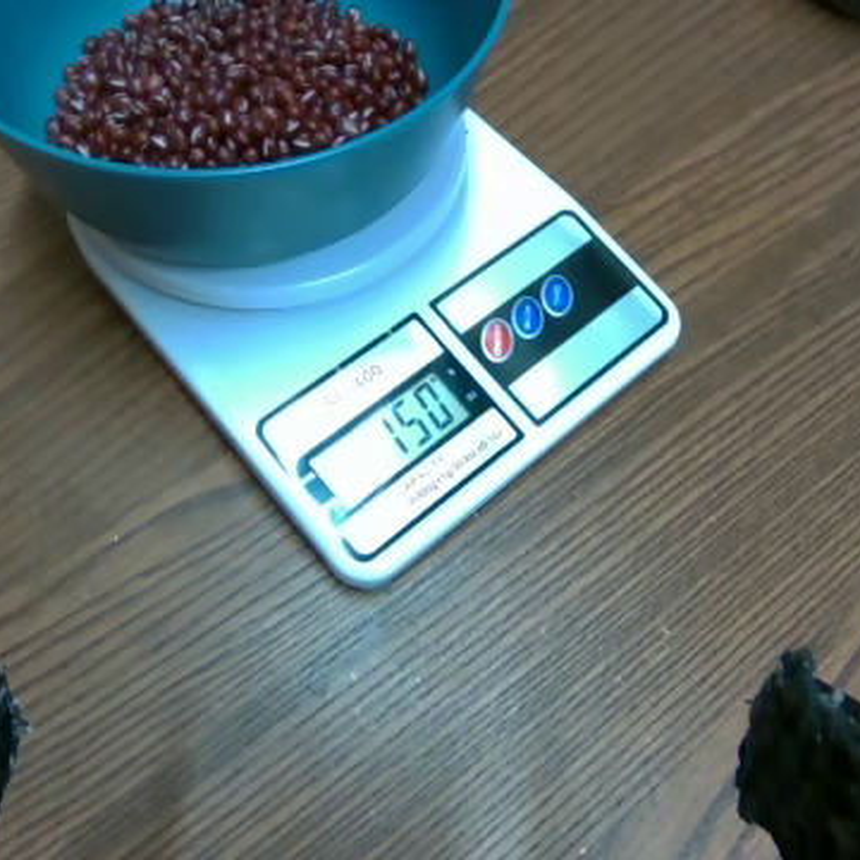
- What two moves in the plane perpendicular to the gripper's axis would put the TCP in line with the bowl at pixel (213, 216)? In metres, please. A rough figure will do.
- Left 0.05 metres, then up 0.04 metres
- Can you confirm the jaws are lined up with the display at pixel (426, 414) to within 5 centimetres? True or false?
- True
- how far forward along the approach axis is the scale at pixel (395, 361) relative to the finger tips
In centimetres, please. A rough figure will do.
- 17 centimetres
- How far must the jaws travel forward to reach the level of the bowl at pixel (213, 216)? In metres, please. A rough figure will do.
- 0.13 metres
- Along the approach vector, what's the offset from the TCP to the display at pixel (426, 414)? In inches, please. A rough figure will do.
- 6 inches
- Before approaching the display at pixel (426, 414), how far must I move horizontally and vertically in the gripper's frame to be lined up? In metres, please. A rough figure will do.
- Right 0.01 metres, then down 0.03 metres
